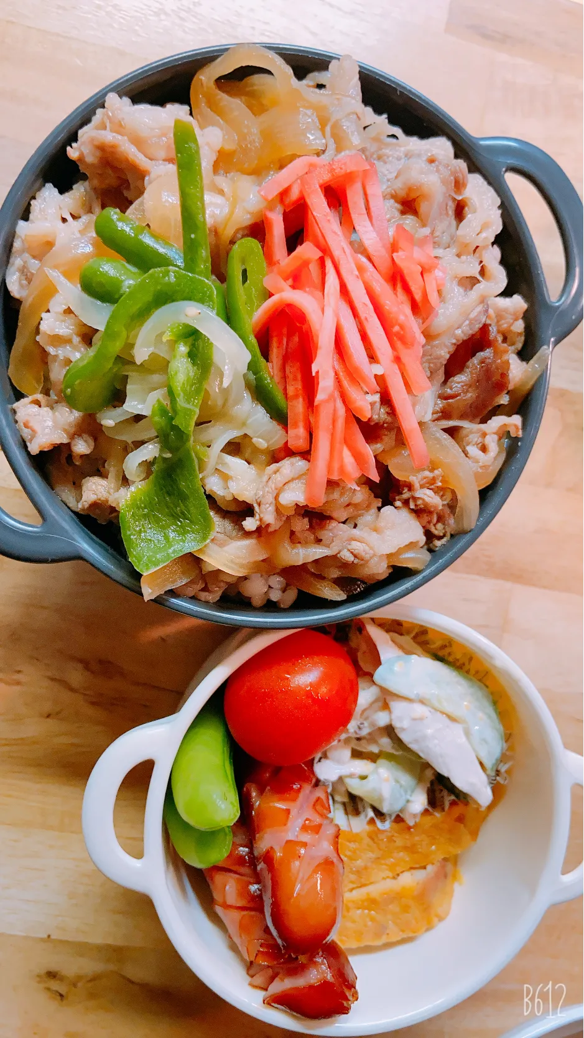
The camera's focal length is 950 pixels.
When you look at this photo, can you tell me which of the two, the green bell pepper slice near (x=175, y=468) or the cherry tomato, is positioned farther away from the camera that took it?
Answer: The cherry tomato
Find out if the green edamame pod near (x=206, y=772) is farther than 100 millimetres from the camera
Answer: Yes
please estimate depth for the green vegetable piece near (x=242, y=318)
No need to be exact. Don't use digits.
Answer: One hundred ninety-three millimetres
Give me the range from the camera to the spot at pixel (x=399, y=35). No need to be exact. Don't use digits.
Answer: Two hundred sixty-four millimetres
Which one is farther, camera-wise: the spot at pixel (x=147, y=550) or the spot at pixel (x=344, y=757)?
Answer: The spot at pixel (x=344, y=757)
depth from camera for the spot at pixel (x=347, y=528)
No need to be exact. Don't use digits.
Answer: Two hundred three millimetres
